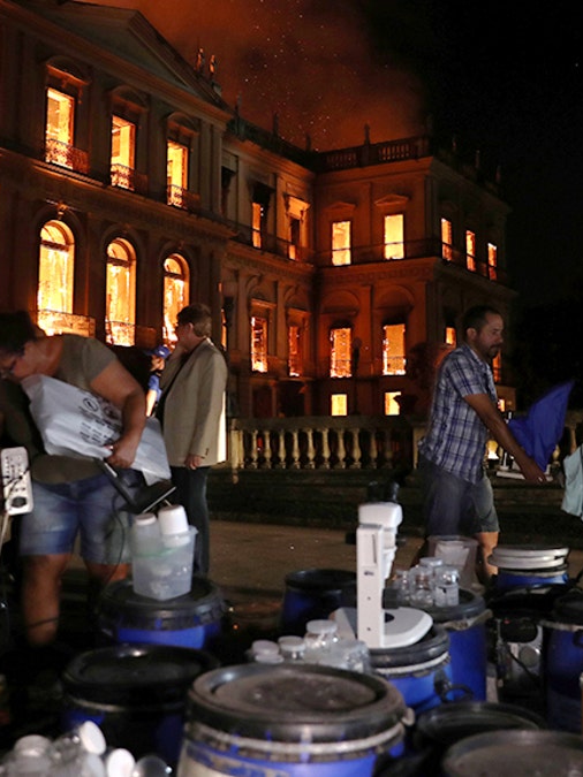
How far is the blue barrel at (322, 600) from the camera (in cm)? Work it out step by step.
Edges: (282, 600), (355, 600)
Physical size ≈ 30.5 cm
Apparent size = 355 − 282 = 73 px
Focal length ≈ 820 px
Depth = focal length × physical size ÷ apparent size = 820 × 30.5 ÷ 73 = 342.6 cm
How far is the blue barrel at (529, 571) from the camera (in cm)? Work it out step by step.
Edges: (490, 559), (568, 557)
Physical size ≈ 36.2 cm
Apparent size = √((568 − 490)² + (559 − 557)²) = 78 px
Depth = focal length × physical size ÷ apparent size = 820 × 36.2 ÷ 78 = 380.6 cm
